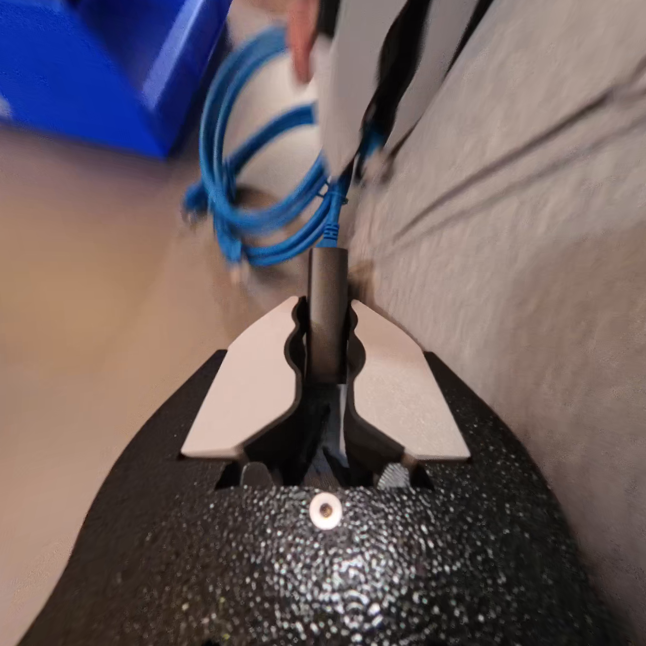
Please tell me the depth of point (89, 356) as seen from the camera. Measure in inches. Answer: 7.2 in
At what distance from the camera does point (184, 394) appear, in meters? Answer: 0.077 m
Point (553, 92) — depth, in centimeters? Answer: 8.7 cm
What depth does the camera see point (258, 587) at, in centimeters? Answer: 4.1 cm
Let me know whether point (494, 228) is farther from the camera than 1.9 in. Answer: Yes
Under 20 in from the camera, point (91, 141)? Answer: Yes
